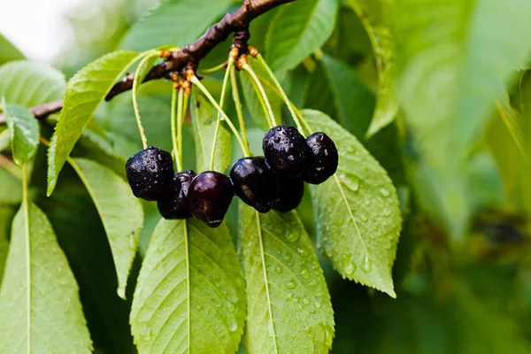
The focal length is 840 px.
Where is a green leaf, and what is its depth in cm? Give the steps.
Position in the image: (357, 211)
Edges: (323, 113), (378, 288)
Size in the image = sqrt((378 - 323)^2 + (288 - 113)^2) = 183 px
Real size: about 7.8 cm
Distance from the camera = focal length * real size / size in the image = 840 * 7.8 / 183 = 35.8 cm
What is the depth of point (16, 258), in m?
0.391
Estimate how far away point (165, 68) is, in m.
0.375
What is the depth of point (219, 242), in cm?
35.3
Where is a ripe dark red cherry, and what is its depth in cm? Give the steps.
Position in the image: (210, 197)
Edges: (208, 225), (212, 171)
Size in the image = sqrt((212 - 208)^2 + (225 - 171)^2) = 54 px
Real size: about 2.1 cm
Distance from the camera = focal length * real size / size in the image = 840 * 2.1 / 54 = 32.7 cm
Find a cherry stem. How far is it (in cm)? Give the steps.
Position in the image: (219, 115)
Edges: (211, 170), (230, 56)
Size in the image = sqrt((230 - 211)^2 + (170 - 56)^2) = 116 px
Real size: about 4.9 cm
Distance from the camera = focal length * real size / size in the image = 840 * 4.9 / 116 = 35.5 cm
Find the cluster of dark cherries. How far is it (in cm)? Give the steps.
Position in the image: (242, 180)
Edges: (133, 193), (336, 161)
Size in the image = sqrt((336 - 133)^2 + (193 - 161)^2) = 206 px
Real size: about 8.0 cm
Distance from the camera = focal length * real size / size in the image = 840 * 8.0 / 206 = 32.6 cm
